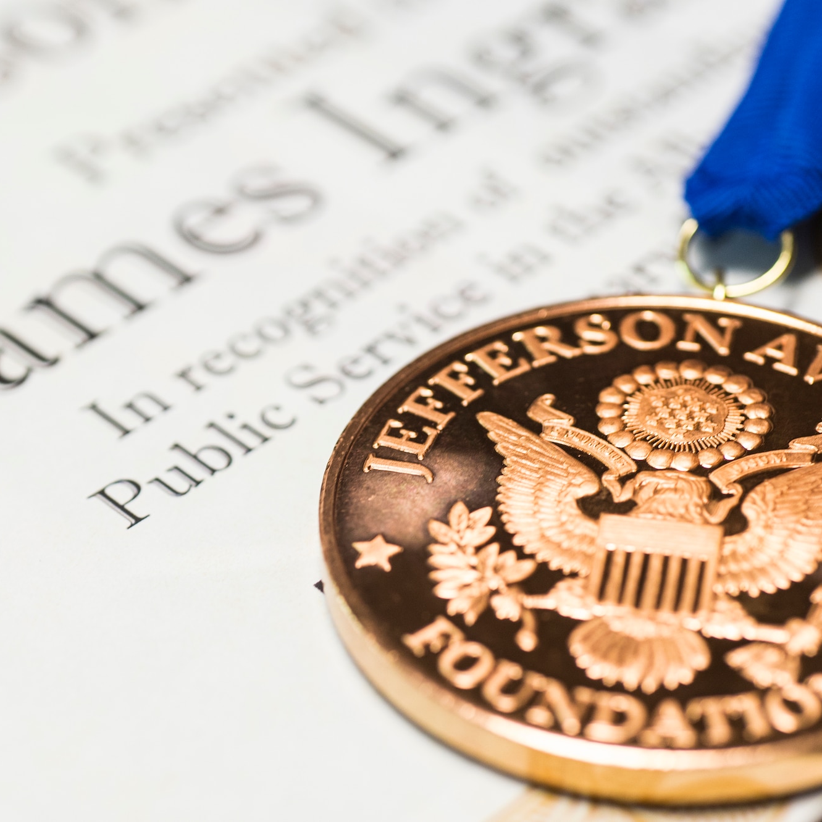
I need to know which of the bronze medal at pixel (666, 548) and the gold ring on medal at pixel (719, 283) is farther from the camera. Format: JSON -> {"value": "gold ring on medal"}
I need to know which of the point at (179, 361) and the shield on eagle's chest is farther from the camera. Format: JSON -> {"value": "point at (179, 361)"}
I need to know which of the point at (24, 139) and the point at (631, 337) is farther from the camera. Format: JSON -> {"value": "point at (24, 139)"}
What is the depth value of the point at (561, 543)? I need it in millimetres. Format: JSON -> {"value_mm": 160}
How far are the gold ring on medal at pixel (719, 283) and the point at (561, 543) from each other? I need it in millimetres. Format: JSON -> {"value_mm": 46}
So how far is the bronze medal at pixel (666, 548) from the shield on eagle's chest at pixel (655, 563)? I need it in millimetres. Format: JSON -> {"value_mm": 2}
